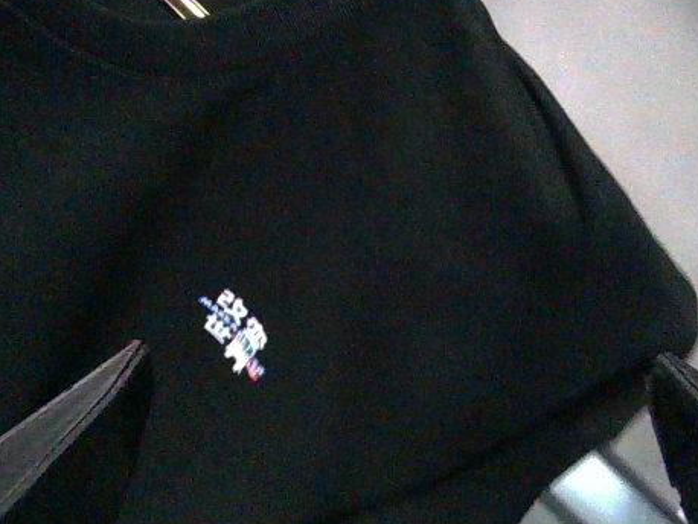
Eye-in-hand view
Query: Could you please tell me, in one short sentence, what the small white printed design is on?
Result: The small white printed design is on a black shirt.
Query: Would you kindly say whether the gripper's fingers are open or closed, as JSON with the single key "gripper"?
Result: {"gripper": "open"}
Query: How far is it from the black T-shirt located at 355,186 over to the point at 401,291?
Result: 4.1 centimeters
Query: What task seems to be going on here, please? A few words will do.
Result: Handling or folding a garment
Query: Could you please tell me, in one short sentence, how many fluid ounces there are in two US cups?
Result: There are 16 US fluid ounces in two US cups.
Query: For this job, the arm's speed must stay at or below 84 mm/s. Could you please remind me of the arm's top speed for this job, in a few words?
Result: 84 mm/s
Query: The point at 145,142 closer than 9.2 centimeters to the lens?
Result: No
